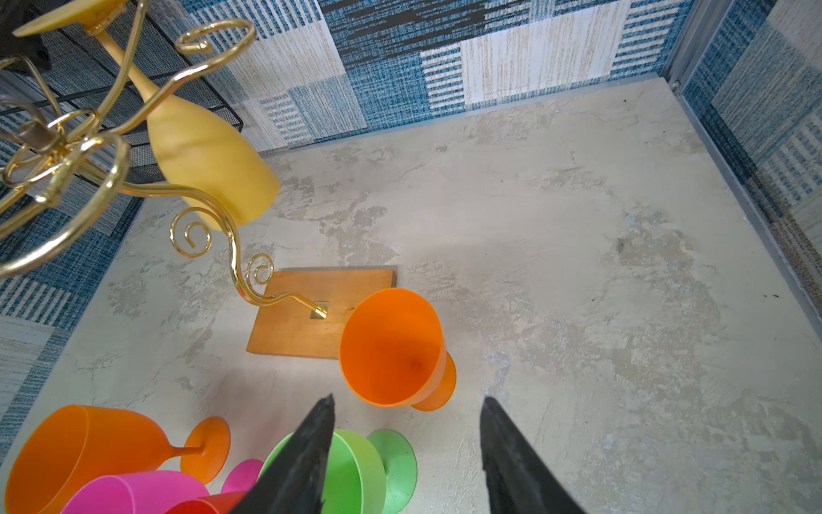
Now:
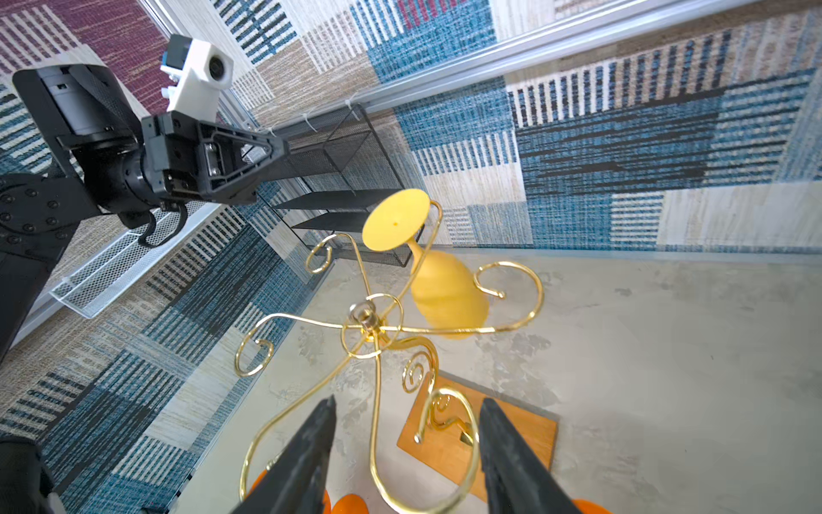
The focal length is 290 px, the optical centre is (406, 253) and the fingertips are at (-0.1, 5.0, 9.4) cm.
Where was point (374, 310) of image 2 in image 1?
[44, 121]
